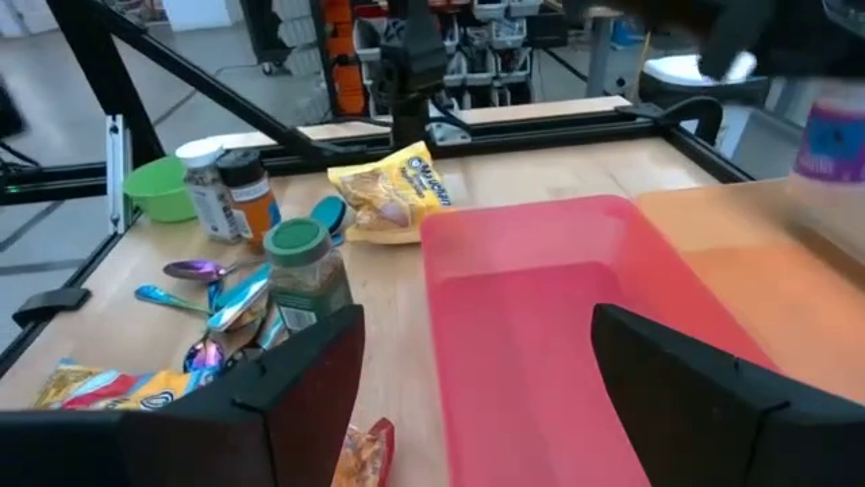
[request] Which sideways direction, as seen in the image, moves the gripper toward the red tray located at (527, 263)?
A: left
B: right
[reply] B
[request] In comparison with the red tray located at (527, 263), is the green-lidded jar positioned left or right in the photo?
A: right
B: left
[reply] B
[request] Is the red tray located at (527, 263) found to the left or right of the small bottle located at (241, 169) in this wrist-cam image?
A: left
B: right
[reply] B
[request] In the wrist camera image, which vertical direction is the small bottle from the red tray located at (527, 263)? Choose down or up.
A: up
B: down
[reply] A
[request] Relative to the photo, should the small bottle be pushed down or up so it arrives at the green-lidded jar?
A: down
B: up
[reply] A
